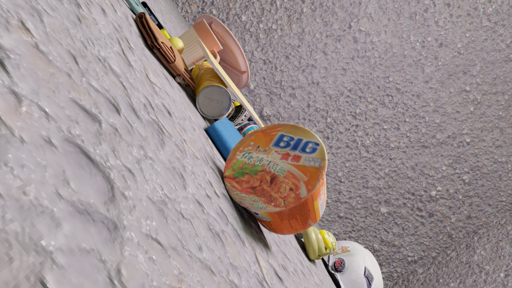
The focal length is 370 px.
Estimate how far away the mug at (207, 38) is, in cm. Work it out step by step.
Edge pixels: (181, 55), (214, 34)
True size across the view ≈ 9.7 cm
Apparent size = √((214 - 181)² + (55 - 34)²) = 39 px
Distance = focal length × true size / apparent size = 370 × 9.7 / 39 = 92.0 cm
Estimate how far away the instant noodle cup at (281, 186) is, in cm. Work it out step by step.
Edge pixels: (280, 123), (280, 234)
True size across the view ≈ 16.9 cm
Apparent size = 234 - 123 = 111 px
Distance = focal length × true size / apparent size = 370 × 16.9 / 111 = 56.3 cm
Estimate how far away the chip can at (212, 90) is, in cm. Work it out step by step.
Edge pixels: (199, 62), (219, 119)
True size across the view ≈ 12.9 cm
Apparent size = √((219 - 199)² + (119 - 62)²) = 60 px
Distance = focal length × true size / apparent size = 370 × 12.9 / 60 = 79.5 cm
